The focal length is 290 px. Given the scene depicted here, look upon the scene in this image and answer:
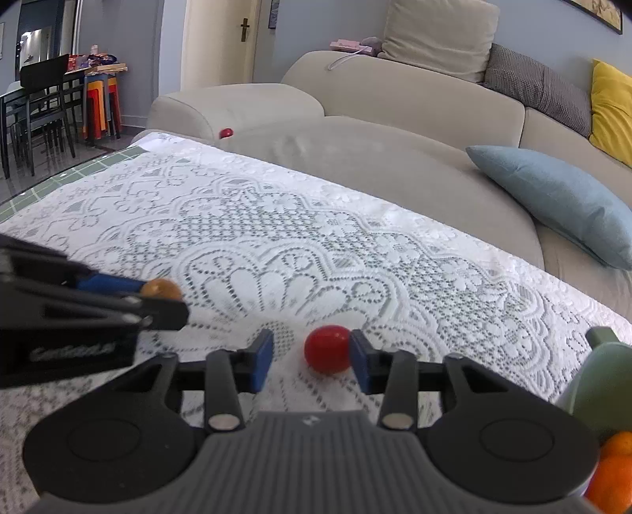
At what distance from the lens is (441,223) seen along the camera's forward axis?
0.376 m

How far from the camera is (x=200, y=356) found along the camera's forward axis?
17.5 centimetres

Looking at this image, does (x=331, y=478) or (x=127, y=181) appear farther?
(x=127, y=181)

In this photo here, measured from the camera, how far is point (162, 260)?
24.4 centimetres

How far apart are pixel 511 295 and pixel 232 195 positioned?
35.0cm

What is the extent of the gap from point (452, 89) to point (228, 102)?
788mm

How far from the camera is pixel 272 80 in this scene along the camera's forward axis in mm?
1338

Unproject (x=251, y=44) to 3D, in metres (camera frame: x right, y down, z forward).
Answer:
(-0.584, -2.152, 2.244)

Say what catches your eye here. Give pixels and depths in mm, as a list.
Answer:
- glossy red fruit (327, 349): 167 mm

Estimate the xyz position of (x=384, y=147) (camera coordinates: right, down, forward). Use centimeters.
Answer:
(16.0, -26.1, 60.4)

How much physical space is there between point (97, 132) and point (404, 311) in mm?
2720

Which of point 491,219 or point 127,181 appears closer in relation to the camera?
point 127,181

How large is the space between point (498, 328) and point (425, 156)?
484 millimetres

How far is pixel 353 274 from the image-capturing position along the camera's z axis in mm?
262

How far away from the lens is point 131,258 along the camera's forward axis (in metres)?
0.241

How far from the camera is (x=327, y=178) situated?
0.458 m

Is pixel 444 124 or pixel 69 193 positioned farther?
pixel 444 124

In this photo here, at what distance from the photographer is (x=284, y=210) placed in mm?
342
